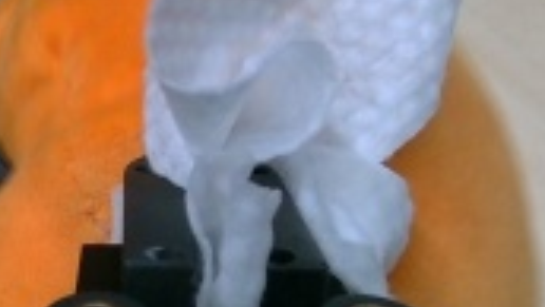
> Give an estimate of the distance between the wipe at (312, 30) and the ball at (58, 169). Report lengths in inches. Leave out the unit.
1.7
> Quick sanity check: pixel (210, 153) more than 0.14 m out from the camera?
No
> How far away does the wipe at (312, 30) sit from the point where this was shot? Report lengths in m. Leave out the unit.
0.098
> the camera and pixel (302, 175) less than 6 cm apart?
No
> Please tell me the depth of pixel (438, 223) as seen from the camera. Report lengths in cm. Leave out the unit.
10.6
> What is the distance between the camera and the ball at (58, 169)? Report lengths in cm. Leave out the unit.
10.2
